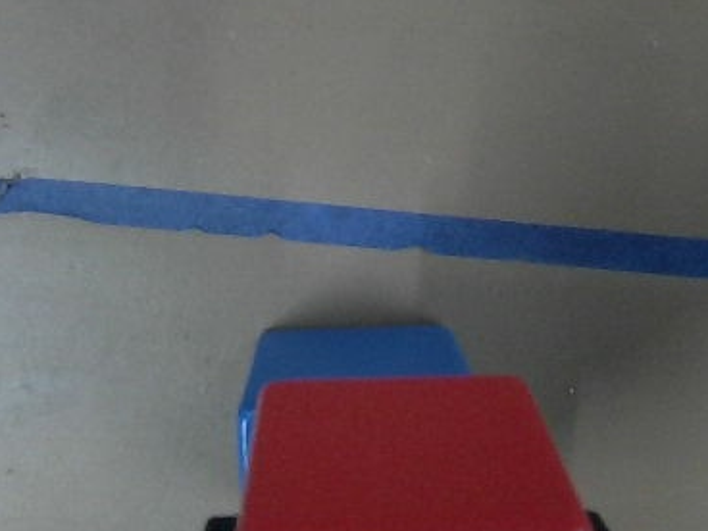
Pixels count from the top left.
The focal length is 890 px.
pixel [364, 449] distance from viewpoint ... 15 centimetres
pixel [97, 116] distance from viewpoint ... 21 centimetres
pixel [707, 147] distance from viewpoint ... 21 centimetres
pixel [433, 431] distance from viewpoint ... 16 centimetres
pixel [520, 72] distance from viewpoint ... 21 centimetres
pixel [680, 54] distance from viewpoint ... 21 centimetres
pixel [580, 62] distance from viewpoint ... 21 centimetres
